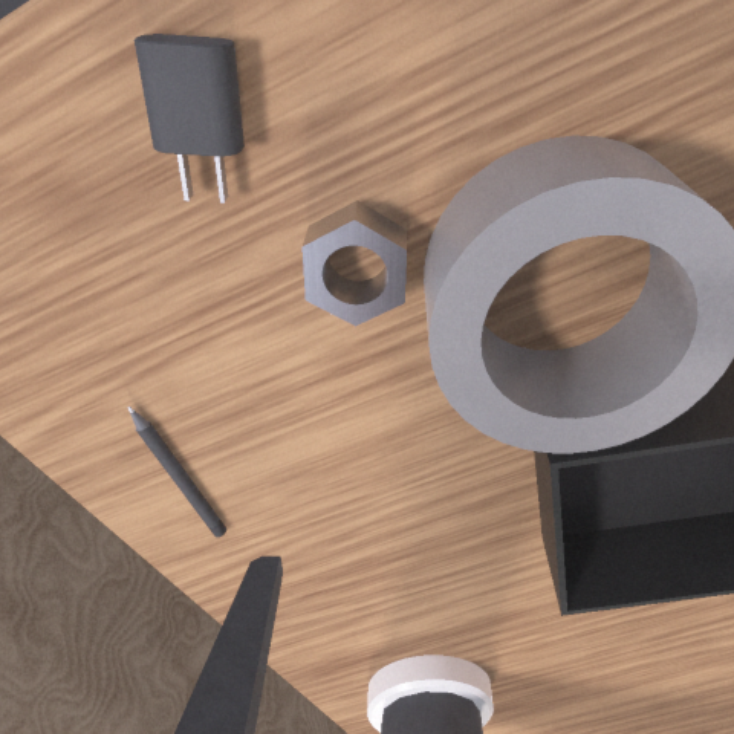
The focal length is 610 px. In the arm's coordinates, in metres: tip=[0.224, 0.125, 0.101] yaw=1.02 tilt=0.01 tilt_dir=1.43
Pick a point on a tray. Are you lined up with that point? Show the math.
Tray: pixel (696, 494)
Going straight down, the gripper lands at: (478, 291)
Error right in the image: about 0.134 m
Error up in the image: about -0.148 m
Image right, in the arm's axes = (cos(yaw), sin(yaw)) = (cos(1.02), sin(1.02)) = (0.523, 0.852)
Image up, in the arm's axes = (-sin(yaw), cos(yaw)) = (-0.852, 0.523)
Move = error right * image right + error up * image up = 0.134 * (0.523, 0.852) + (-0.148) * (-0.852, 0.523) = (0.196, 0.037) m
New position = tip + move = (0.224, 0.125) + (0.196, 0.037) = (0.420, 0.162) m
Distance to move = sqrt(0.196^2 + 0.037^2) = 0.199 m
Lined up (within 0.02 m)? 0.199 >= 0.02, so no
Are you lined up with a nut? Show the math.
Nut: pixel (347, 291)
Going straight down, the gripper lands at: (478, 291)
Error right in the image: about -0.048 m
Error up in the image: about -0.020 m
Image right, in the arm's axes = (cos(yaw), sin(yaw)) = (cos(1.02), sin(1.02)) = (0.523, 0.852)
Image up, in the arm's axes = (-sin(yaw), cos(yaw)) = (-0.852, 0.523)
Move = error right * image right + error up * image up = -0.048 * (0.523, 0.852) + (-0.020) * (-0.852, 0.523) = (-0.008, -0.051) m
New position = tip + move = (0.224, 0.125) + (-0.008, -0.051) = (0.216, 0.074) m
Distance to move = sqrt((-0.008)^2 + (-0.051)^2) = 0.052 m
Lined up (within 0.02 m)? 0.052 >= 0.02, so no
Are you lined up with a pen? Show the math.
Pen: pixel (178, 473)
Going straight down, the gripper lands at: (478, 291)
Error right in the image: about -0.138 m
Error up in the image: about -0.125 m
Image right, in the arm's axes = (cos(yaw), sin(yaw)) = (cos(1.02), sin(1.02)) = (0.523, 0.852)
Image up, in the arm's axes = (-sin(yaw), cos(yaw)) = (-0.852, 0.523)
Move = error right * image right + error up * image up = -0.138 * (0.523, 0.852) + (-0.125) * (-0.852, 0.523) = (0.034, -0.183) m
New position = tip + move = (0.224, 0.125) + (0.034, -0.183) = (0.258, -0.058) m
Distance to move = sqrt(0.034^2 + (-0.183)^2) = 0.186 m
Lined up (within 0.02 m)? 0.186 >= 0.02, so no
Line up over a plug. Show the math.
Plug: pixel (191, 100)
Going straight down, the gripper lands at: (478, 291)
Error right in the image: about -0.094 m
Error up in the image: about 0.053 m
Image right, in the arm's axes = (cos(yaw), sin(yaw)) = (cos(1.02), sin(1.02)) = (0.523, 0.852)
Image up, in the arm's axes = (-sin(yaw), cos(yaw)) = (-0.852, 0.523)
Move = error right * image right + error up * image up = -0.094 * (0.523, 0.852) + 0.053 * (-0.852, 0.523) = (-0.094, -0.052) m
New position = tip + move = (0.224, 0.125) + (-0.094, -0.052) = (0.130, 0.073) m
Distance to move = sqrt((-0.094)^2 + (-0.052)^2) = 0.107 m
Lined up already (within 0.02 m)? 0.107 >= 0.02, so no
